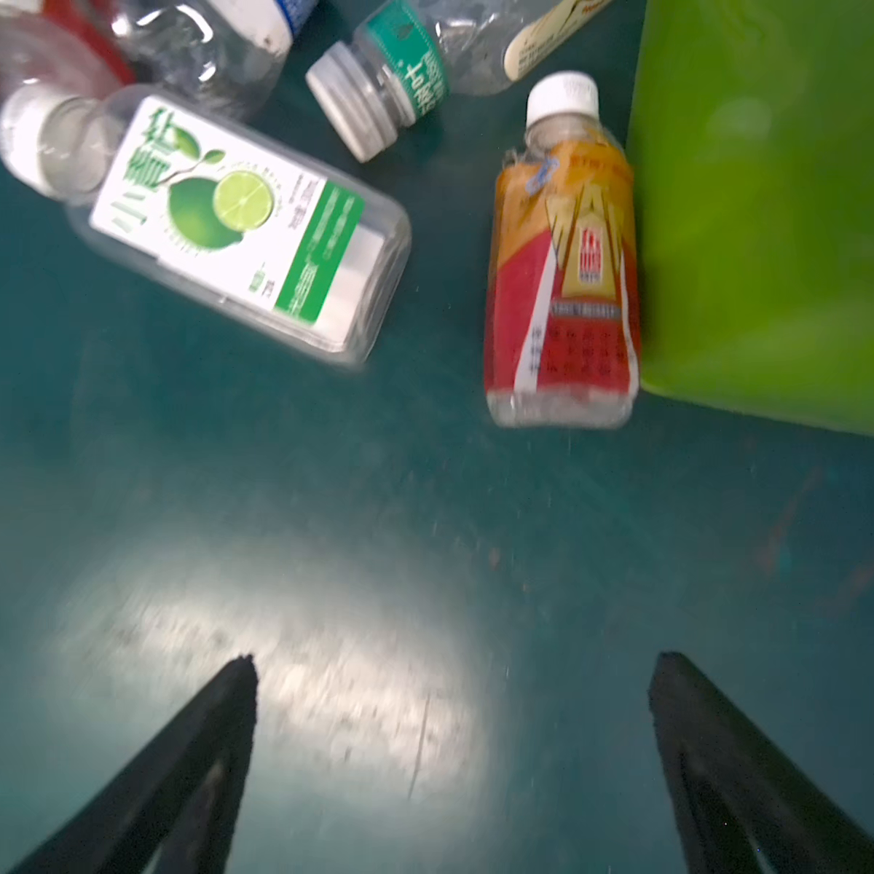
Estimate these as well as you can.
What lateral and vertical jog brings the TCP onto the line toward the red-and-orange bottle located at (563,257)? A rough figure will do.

5cm to the right, 5cm up

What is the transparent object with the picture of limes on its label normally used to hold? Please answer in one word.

Beverages

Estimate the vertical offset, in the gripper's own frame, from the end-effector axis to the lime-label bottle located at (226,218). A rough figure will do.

6cm up

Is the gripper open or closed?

The gripper is open.

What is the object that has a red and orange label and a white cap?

It is a plastic drink bottle.

